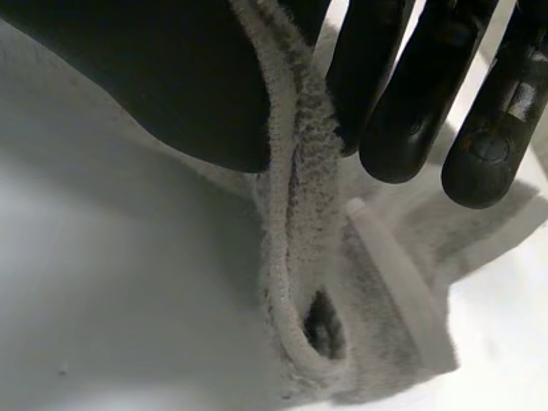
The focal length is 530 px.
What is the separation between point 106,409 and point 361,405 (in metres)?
0.12

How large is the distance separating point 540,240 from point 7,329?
50.4 cm

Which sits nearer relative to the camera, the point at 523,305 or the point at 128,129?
the point at 128,129

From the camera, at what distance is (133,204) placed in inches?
8.45

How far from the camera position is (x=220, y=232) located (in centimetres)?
23.7

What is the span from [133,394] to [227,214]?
3.56 inches

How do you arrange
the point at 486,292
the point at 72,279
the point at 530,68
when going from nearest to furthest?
the point at 530,68
the point at 72,279
the point at 486,292

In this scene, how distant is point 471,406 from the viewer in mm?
303

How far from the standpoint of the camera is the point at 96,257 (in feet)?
0.64

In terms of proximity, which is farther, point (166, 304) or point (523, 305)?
point (523, 305)

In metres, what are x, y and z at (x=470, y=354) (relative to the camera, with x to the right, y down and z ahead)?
(0.125, 0.095, 0.325)

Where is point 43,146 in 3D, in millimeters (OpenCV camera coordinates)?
(-86, -22, 202)

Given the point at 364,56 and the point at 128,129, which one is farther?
the point at 128,129

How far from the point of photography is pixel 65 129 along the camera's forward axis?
21.2 cm

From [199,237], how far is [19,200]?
0.07 m

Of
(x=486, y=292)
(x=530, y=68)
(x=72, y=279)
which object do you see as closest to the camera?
(x=530, y=68)

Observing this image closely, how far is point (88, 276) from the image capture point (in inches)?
7.48

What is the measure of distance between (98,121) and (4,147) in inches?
1.59

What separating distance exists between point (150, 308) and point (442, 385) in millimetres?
182

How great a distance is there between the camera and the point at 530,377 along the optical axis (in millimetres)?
366

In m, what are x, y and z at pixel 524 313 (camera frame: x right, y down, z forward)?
(0.204, 0.088, 0.410)

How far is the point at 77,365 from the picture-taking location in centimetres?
17.5

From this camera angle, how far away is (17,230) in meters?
0.18
